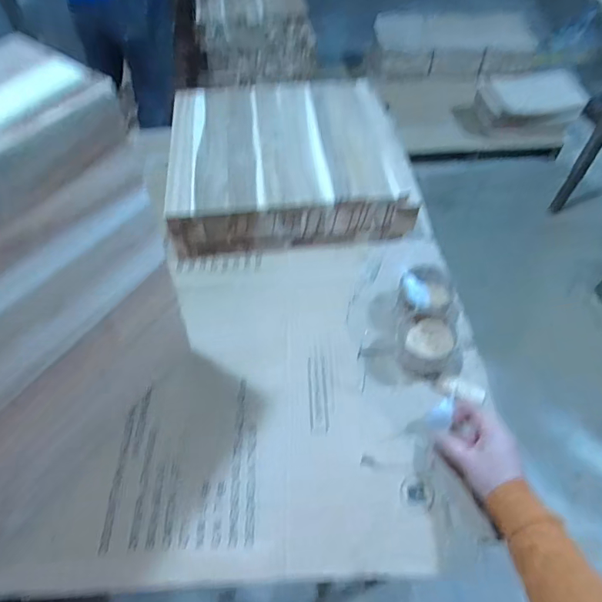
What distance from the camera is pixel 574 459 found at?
1335 millimetres

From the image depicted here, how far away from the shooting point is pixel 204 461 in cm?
54.6

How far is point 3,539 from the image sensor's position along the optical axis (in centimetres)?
47.2

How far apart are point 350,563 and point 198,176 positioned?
598 millimetres

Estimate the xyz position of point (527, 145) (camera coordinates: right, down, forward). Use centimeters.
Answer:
(109.0, -75.0, 210.6)

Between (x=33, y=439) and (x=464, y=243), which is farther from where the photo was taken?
(x=464, y=243)

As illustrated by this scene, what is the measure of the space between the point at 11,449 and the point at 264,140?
60.3cm

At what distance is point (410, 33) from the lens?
7.745ft

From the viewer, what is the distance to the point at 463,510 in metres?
0.51

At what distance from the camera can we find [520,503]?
0.45 m

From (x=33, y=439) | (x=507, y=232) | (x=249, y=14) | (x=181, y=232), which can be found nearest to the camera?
(x=33, y=439)

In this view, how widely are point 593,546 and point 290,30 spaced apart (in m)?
1.92

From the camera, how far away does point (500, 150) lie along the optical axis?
7.050ft

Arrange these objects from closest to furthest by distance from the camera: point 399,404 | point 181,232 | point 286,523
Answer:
1. point 286,523
2. point 399,404
3. point 181,232

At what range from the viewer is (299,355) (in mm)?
631

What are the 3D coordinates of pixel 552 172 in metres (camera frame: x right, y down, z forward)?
(1.146, -0.584, 1.996)

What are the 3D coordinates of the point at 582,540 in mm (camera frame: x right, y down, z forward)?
(808, 686, 1257)

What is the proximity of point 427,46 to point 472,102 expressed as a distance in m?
0.48

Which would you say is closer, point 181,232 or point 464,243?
point 181,232

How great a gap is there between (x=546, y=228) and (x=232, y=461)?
184.8 centimetres

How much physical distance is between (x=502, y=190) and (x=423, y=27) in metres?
1.05

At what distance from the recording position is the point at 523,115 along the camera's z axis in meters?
2.02

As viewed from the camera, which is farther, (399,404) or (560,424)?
(560,424)
